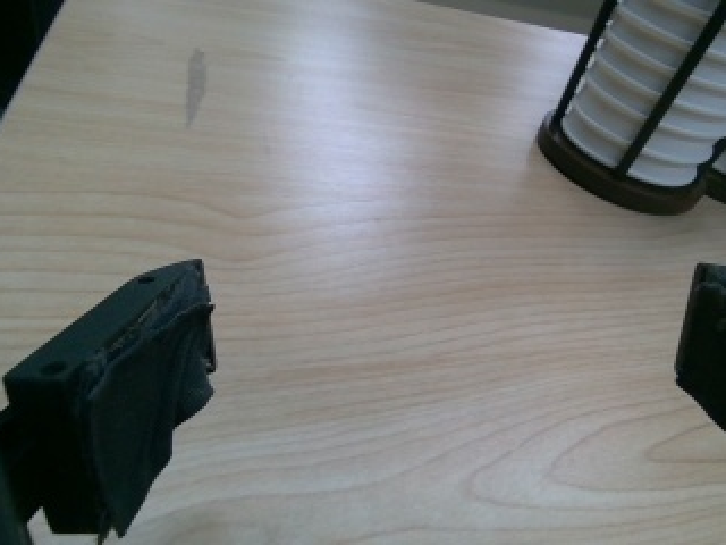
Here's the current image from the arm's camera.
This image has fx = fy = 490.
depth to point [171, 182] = 20.5 cm
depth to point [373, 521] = 12.4 cm
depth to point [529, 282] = 20.6 cm
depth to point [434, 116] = 30.6 cm
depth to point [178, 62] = 28.5 cm
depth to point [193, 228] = 18.8 cm
